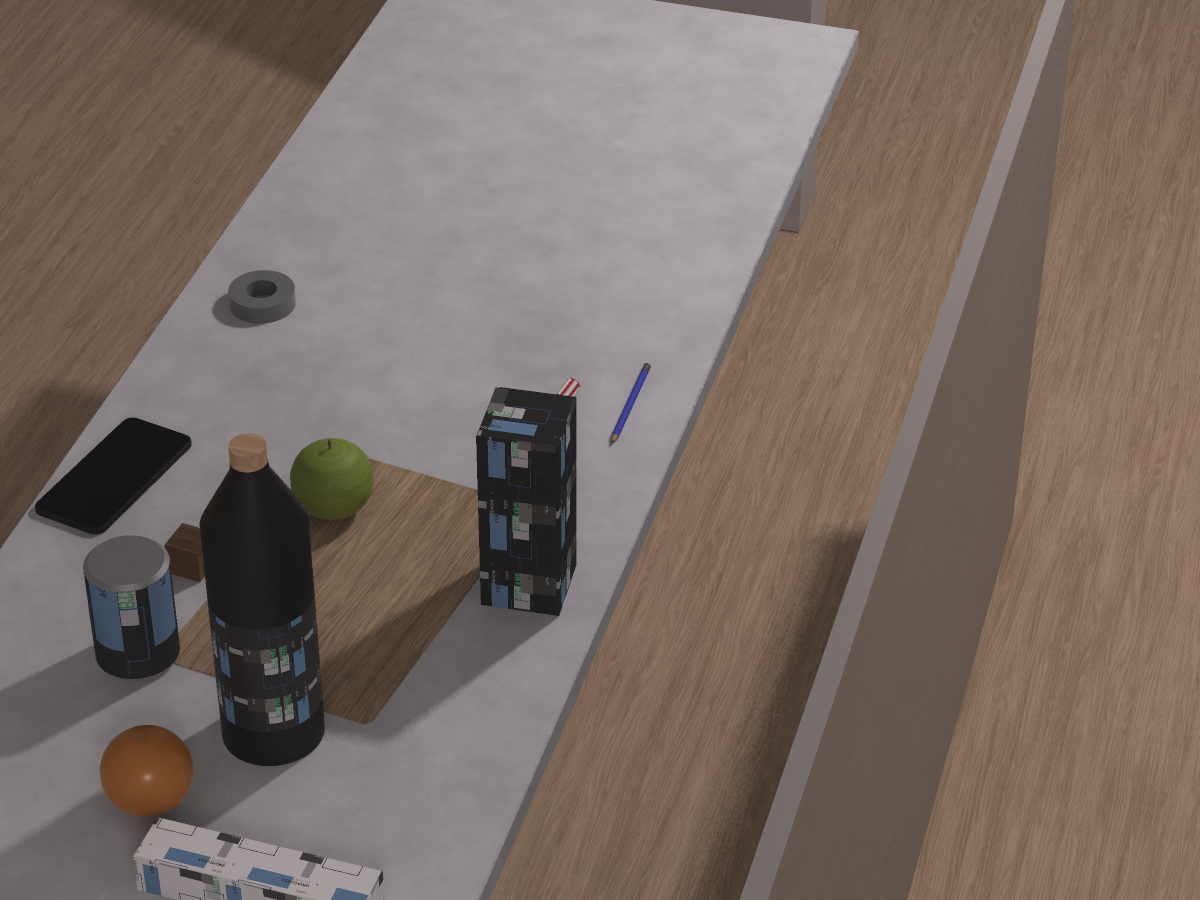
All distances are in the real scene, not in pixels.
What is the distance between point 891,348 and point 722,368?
0.248m

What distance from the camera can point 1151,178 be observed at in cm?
445.0

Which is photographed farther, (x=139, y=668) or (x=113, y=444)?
(x=113, y=444)

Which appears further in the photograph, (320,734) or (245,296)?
(245,296)

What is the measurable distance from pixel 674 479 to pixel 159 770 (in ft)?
5.263

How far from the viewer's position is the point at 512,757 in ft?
8.001

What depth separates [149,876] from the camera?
2.301 meters

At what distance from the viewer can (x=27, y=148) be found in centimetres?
450.5

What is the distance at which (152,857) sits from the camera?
2290 mm

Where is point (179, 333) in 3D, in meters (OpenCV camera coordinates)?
(-0.427, -0.118, 2.918)

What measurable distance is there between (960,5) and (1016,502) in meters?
1.333

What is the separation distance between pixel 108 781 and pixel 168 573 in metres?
0.207

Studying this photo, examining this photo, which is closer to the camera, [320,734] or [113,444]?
[320,734]

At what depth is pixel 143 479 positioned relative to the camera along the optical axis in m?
2.719

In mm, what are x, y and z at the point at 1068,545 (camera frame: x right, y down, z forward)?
(613, 125, 3756)

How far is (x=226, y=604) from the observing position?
7.623 feet

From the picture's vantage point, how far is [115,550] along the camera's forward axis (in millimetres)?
2478

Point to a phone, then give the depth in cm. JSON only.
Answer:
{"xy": [113, 475], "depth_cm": 272.3}

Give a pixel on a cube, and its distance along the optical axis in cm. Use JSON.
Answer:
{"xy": [186, 553], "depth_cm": 259.9}
